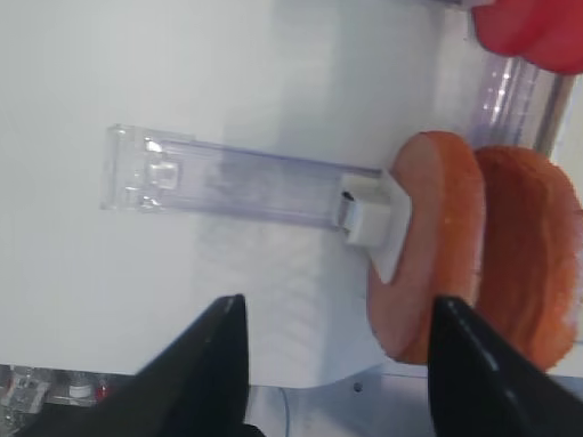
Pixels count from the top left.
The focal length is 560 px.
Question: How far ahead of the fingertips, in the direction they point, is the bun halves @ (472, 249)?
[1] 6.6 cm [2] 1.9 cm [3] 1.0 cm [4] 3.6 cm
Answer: [1]

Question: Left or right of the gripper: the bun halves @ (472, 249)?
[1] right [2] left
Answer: [1]

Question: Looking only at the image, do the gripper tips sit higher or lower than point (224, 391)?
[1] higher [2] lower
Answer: [1]

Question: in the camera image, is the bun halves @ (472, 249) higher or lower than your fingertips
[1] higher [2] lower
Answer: [1]

